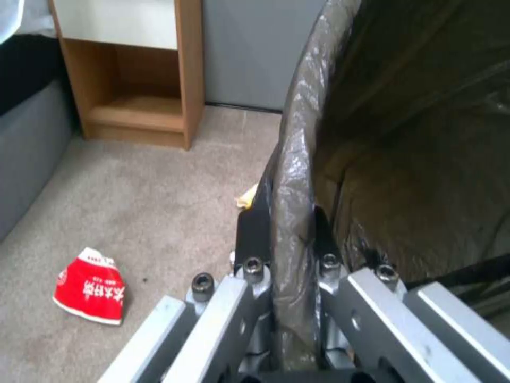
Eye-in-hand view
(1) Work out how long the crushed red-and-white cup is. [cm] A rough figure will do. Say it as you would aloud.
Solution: Fifteen centimetres.
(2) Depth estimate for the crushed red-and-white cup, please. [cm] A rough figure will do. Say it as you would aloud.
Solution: Fifty-five centimetres.
